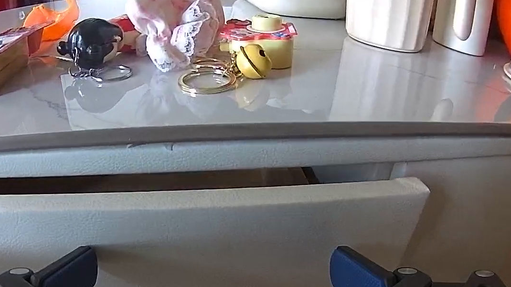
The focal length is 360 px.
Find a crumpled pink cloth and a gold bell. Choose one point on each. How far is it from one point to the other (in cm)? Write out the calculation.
Crumpled pink cloth: at (177, 9), depth ≈ 19.5 cm
Gold bell: at (255, 60), depth ≈ 17.9 cm
Offset across the image ≈ 5.7 cm
Depth offset = 19.5 − 17.9 = 1.6 cm
Total distance = √(offset across the image² + depth offset²) = √(5.7² + 1.6²) = 5.9 cm
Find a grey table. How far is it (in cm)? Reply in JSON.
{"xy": [376, 90], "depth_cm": 17.8}
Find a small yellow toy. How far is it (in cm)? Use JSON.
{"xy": [268, 38], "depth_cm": 19.5}
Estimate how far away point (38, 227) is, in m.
0.12
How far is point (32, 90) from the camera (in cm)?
18.0
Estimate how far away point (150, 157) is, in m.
0.14
